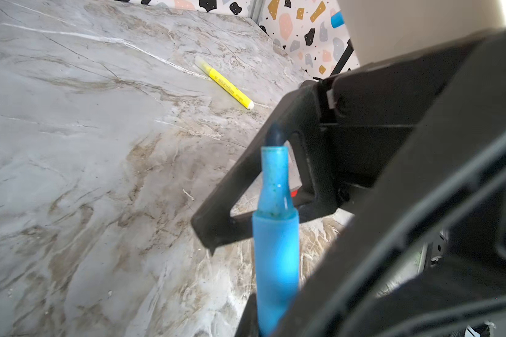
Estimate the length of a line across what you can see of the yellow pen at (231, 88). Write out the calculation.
Physical span ≈ 13.9 cm
Edge pixels: (195, 58), (253, 107)
Apparent span = √((253 - 195)² + (107 - 58)²) = 76 px
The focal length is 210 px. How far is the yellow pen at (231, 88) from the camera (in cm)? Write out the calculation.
Distance from the camera = focal length · physical span / apparent span = 210 · 13.9 / 76 = 38.4 cm
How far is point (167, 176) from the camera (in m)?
0.246
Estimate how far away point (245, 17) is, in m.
0.613
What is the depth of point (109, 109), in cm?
26.0
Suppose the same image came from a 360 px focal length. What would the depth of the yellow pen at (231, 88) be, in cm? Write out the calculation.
Distance from the camera = focal length · physical span / apparent span = 360 · 13.9 / 76 = 65.8 cm
